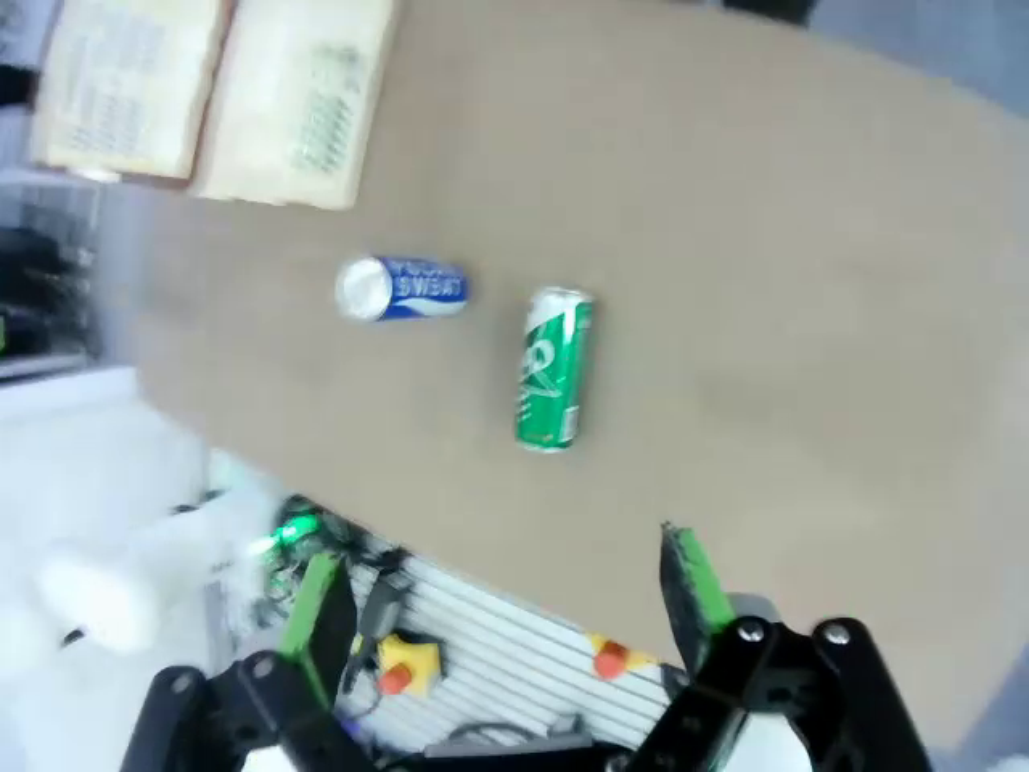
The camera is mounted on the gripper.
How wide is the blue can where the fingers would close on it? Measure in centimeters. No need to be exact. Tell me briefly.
Somewhere near 5 centimetres.

